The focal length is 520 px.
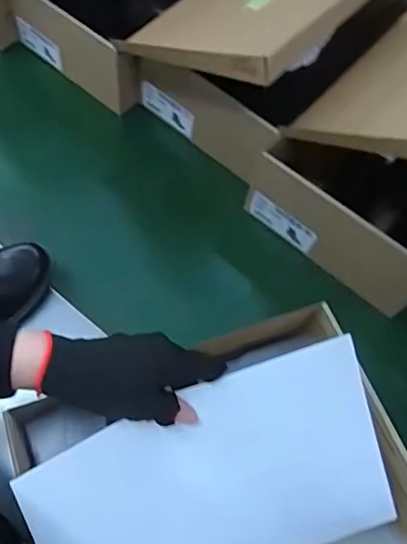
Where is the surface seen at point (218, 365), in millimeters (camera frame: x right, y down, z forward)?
(10, 77, 427)

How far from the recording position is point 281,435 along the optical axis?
0.462 meters

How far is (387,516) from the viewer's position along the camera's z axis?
1.625 feet

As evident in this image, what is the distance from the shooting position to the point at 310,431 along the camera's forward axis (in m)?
0.470

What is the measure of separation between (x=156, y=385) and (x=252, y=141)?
43.5 centimetres

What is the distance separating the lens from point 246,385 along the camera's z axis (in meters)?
0.439

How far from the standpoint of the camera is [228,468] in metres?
0.447

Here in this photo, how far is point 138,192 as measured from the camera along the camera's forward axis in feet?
2.663

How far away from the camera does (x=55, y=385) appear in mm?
391

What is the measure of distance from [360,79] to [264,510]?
573mm

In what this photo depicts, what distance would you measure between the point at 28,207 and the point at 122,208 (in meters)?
0.147

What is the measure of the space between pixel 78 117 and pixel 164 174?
173 millimetres

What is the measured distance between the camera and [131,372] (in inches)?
16.29

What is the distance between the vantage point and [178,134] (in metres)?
0.824

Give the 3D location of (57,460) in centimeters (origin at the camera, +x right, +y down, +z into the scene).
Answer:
(-11.1, 14.3, 37.6)

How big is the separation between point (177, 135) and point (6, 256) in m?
0.350

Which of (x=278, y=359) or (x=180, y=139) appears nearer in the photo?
(x=278, y=359)

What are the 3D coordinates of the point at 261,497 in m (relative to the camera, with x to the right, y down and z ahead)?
(0.048, 0.198, 0.461)

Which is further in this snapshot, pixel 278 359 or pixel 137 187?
pixel 137 187

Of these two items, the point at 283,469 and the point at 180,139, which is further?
the point at 180,139

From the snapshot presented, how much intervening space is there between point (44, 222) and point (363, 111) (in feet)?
1.582
